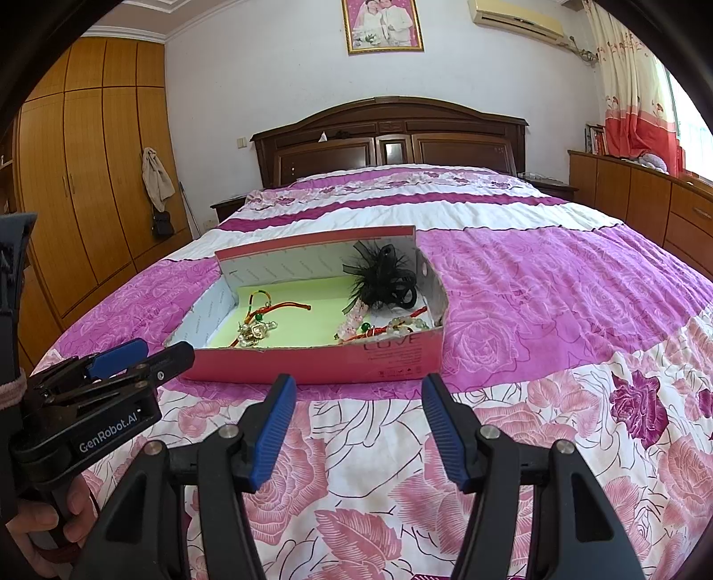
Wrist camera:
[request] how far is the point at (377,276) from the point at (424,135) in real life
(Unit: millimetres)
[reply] 1765 millimeters
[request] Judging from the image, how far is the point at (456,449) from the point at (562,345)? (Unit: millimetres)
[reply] 225 millimeters
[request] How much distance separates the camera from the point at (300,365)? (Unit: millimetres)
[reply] 218 millimeters
